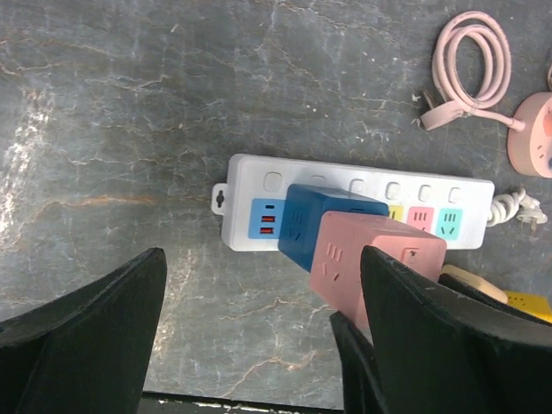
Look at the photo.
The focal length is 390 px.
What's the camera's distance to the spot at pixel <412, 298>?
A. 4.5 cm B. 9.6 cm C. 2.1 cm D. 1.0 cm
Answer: B
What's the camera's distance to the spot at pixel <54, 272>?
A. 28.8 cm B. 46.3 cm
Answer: A
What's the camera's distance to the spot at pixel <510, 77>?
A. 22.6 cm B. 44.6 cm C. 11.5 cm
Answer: B
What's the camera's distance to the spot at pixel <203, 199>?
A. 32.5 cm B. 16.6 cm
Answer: A
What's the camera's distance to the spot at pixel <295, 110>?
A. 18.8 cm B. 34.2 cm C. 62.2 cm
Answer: B
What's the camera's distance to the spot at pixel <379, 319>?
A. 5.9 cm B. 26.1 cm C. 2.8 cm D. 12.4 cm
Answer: D
